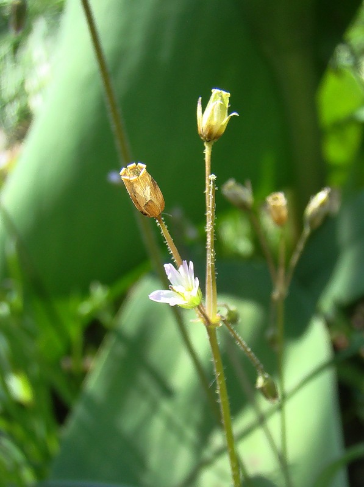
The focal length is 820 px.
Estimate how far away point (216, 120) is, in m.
0.103
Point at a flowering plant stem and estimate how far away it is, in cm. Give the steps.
Pixel: (214, 319)
Endpoints: (205, 142), (234, 485)
Apparent span = √((234 − 205)² + (485 − 142)²) = 344 px
Physical span ≈ 4.3 cm
Distance from the camera = focal length × physical span / apparent span = 820 × 4.3 / 344 = 10.2 cm
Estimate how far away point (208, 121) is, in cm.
10.3
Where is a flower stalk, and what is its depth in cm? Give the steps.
Pixel: (211, 254)
Endpoints: (210, 175), (211, 322)
Apparent span = √((211 − 210)² + (322 − 175)²) = 147 px
Physical span ≈ 1.9 cm
Distance from the camera = focal length × physical span / apparent span = 820 × 1.9 / 147 = 10.6 cm
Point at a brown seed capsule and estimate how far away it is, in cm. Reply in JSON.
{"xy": [142, 190], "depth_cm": 9.8}
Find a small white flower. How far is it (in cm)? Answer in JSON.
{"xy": [180, 287], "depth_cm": 10.1}
